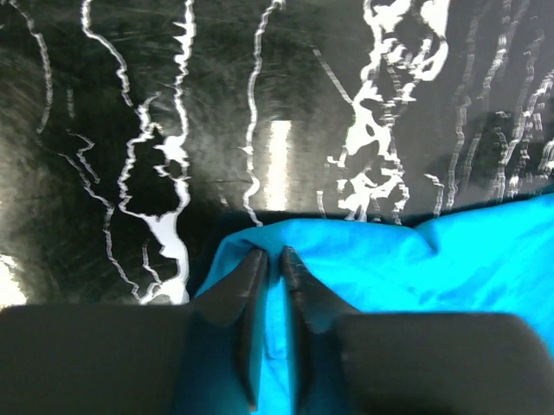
What's the range from the camera to the spot at pixel (x=508, y=194)? Use centimeters. ~26.1 cm
how much deeper in the frame is the spot at pixel (x=357, y=268) than the spot at pixel (x=55, y=158)
Use centimeters. ~8.0 cm
Calculate the distance from the spot at pixel (x=193, y=65) to the spot at pixel (x=357, y=268). Use centimeters. ~12.7 cm
What's the depth to the spot at pixel (x=193, y=65)? Use centimeters. ~11.1 cm
Work out how far the spot at pixel (x=55, y=158) is from the spot at pixel (x=422, y=35). Use centimeters. ~16.2 cm
Using depth, how far is the spot at pixel (x=508, y=194) from the spot at pixel (x=378, y=265)? Use centimeters. ~14.9 cm
Which is more close to camera, the spot at pixel (x=422, y=35) or the spot at pixel (x=307, y=54)? the spot at pixel (x=307, y=54)
please estimate depth for the spot at pixel (x=378, y=265)
Use centimeters. ~18.9 cm
